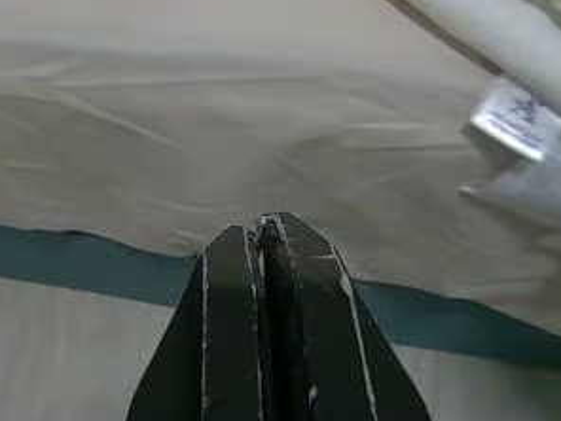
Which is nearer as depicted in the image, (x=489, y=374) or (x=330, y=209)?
(x=330, y=209)

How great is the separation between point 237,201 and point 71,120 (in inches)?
4.66

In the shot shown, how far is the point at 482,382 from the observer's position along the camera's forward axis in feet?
2.72

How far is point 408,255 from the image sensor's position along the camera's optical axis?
546 millimetres

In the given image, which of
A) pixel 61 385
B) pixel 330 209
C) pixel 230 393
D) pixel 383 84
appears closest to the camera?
pixel 230 393

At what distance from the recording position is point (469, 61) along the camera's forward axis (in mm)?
409

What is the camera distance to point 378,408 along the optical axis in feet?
0.24

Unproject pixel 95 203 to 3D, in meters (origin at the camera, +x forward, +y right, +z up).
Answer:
(0.555, -0.133, 0.004)

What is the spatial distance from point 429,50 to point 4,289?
0.62 m

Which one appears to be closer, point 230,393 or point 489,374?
point 230,393

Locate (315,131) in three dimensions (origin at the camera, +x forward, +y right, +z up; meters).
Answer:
(0.437, 0.019, 0.044)

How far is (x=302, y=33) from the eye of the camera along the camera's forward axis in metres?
0.42

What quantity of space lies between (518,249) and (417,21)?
6.48 inches

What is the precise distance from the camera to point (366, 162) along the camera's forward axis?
0.45 m

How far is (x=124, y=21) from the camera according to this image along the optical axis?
436 millimetres

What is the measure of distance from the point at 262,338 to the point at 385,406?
1.6cm

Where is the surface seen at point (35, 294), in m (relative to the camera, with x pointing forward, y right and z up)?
(0.861, -0.275, -0.095)

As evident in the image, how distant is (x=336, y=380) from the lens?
0.07 metres

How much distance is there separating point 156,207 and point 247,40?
0.16m

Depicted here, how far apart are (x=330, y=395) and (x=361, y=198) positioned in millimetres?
421

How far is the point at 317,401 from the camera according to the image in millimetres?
71

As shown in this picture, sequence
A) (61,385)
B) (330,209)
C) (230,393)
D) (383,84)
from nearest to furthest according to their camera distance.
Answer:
1. (230,393)
2. (383,84)
3. (330,209)
4. (61,385)
